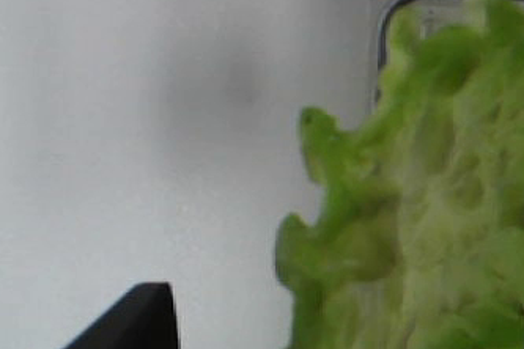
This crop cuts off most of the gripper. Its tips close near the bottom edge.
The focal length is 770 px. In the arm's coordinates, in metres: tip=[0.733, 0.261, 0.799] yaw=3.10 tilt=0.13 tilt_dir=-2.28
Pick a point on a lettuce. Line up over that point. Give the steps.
Lettuce: pixel (455, 189)
Spot straight below the gripper: (349, 334)
Gap right in the picture ≈ 0.025 m
Gap up in the picture ≈ 0.011 m
Picture right, in the arm's axes = (cos(yaw), sin(yaw)) = (cos(3.10), sin(3.10)) = (-0.999, 0.042)
Picture up, in the arm's axes = (-sin(yaw), cos(yaw)) = (-0.042, -0.999)
Move = gap right · picture right + gap up · picture up = 0.025 · (-0.999, 0.042) + 0.011 · (-0.042, -0.999) = (-0.025, -0.010) m
New position = tip + move = (0.733, 0.261) + (-0.025, -0.010) = (0.708, 0.251) m
Length of the move = √((-0.025)² + (-0.010)²) = 0.027 m
Already lined up (within 0.02 m)? 0.027 ≥ 0.02, so no
